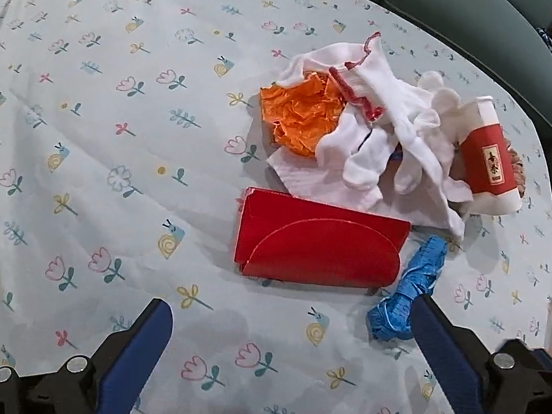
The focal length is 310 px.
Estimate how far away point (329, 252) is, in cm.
15.7
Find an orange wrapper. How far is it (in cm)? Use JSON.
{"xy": [305, 112], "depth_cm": 19.5}
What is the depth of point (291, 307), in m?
0.169
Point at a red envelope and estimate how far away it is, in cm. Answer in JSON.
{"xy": [291, 238], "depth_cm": 15.2}
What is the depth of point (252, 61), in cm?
22.2
